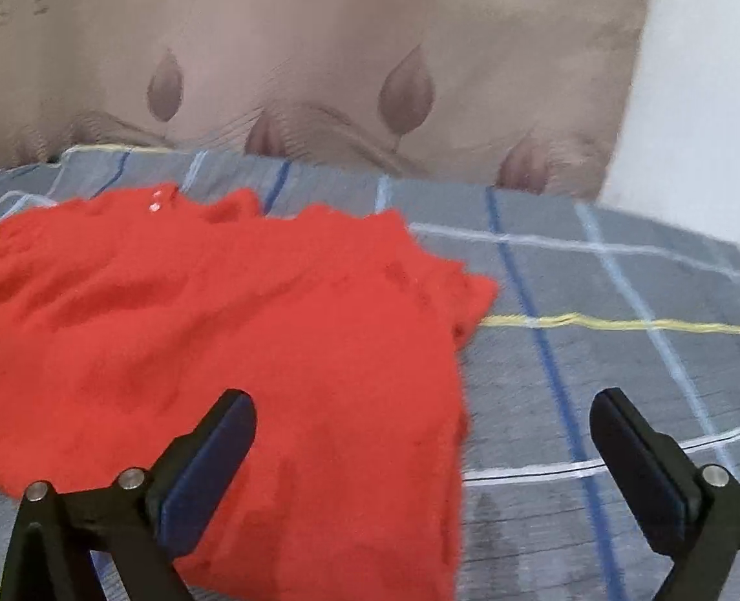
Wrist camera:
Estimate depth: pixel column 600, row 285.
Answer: 283 millimeters
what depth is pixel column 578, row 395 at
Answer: 197 millimeters
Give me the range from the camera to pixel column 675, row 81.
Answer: 283 millimeters
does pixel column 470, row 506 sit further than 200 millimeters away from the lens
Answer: no
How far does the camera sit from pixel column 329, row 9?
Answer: 292 millimeters
